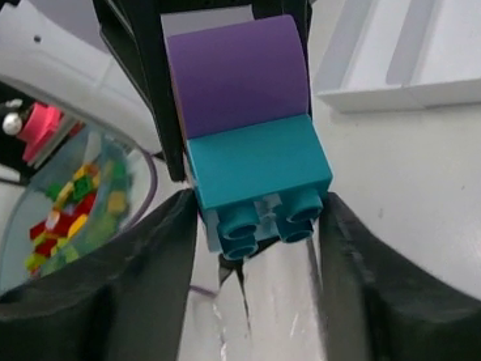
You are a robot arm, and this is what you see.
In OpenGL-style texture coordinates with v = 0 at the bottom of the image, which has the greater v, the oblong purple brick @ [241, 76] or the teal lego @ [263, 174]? The oblong purple brick
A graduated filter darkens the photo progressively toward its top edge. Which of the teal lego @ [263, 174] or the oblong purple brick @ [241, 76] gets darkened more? The oblong purple brick
